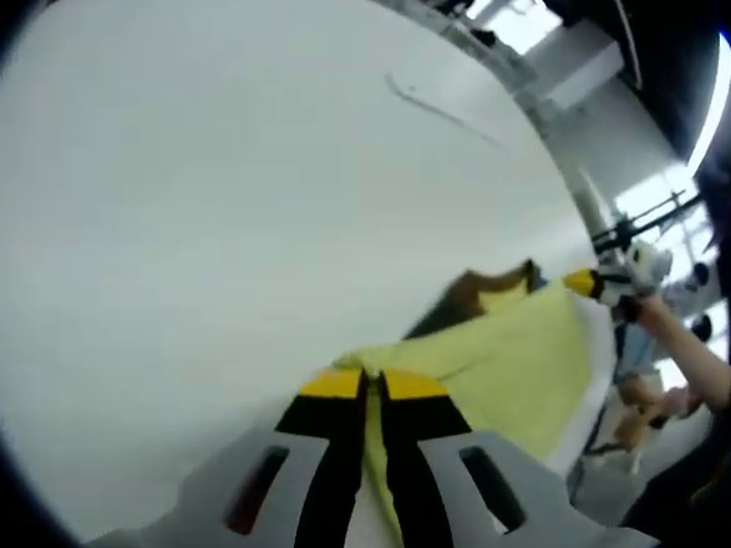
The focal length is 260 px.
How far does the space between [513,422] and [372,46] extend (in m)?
0.504

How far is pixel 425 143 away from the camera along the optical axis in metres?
0.247

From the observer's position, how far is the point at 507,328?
0.668 feet

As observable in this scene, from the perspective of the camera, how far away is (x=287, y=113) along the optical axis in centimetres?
16.9

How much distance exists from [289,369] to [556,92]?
178.08 inches

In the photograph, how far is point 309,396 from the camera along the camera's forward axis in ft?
0.290

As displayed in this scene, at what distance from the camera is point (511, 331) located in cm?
20.6

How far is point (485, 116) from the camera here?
1.337 feet

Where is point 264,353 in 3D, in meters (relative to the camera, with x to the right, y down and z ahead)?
(-0.048, 0.038, 0.117)

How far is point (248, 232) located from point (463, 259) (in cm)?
16.8

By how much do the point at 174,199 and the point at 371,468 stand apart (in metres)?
0.182

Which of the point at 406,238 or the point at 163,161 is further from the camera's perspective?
the point at 406,238

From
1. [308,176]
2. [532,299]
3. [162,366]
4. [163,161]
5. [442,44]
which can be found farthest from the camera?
[442,44]

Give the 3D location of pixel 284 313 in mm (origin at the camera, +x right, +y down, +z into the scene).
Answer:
(-41, 20, 128)

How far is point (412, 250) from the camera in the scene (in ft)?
0.610

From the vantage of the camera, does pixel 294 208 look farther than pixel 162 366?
Yes

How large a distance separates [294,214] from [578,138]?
5341mm

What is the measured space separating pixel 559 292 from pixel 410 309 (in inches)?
10.90

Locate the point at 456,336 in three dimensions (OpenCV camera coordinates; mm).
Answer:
(61, 43, 168)

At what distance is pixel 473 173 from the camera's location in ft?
0.918

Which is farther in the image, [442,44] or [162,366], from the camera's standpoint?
[442,44]

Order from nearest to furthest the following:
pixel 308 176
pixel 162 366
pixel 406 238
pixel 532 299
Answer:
pixel 162 366 < pixel 308 176 < pixel 406 238 < pixel 532 299

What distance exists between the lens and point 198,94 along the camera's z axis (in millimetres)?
134
